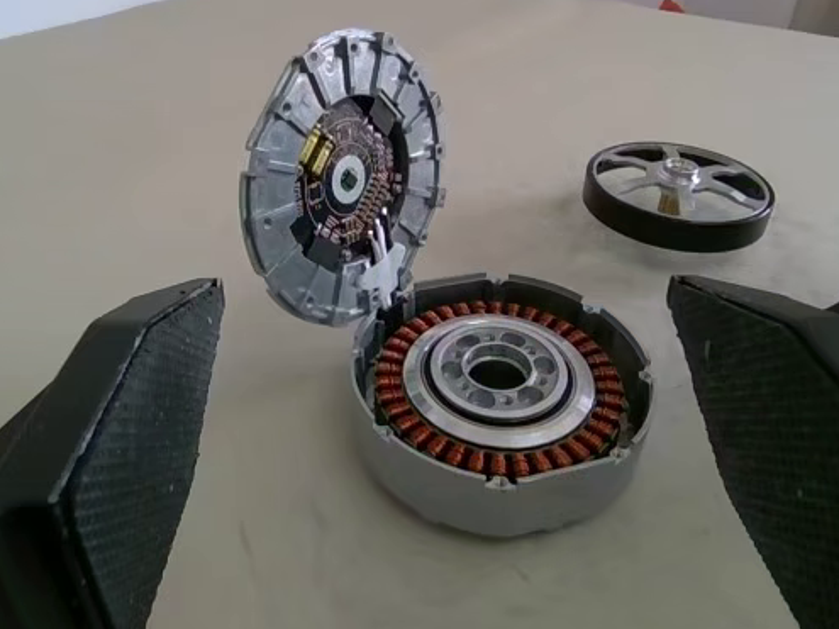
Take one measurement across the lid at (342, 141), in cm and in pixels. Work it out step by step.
Physical size ≈ 8.7 cm
Edge pixels: (342, 31), (342, 322)
Size in the image = 322 − 31 = 291 px
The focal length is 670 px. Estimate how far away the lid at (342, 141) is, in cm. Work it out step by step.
Depth = focal length × physical size / size in the image = 670 × 8.7 / 291 = 20.0 cm
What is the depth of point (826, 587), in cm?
6.8
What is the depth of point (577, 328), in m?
0.23
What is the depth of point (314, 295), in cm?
19.7
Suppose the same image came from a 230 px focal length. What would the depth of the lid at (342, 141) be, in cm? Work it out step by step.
Depth = focal length × physical size / size in the image = 230 × 8.7 / 291 = 6.9 cm
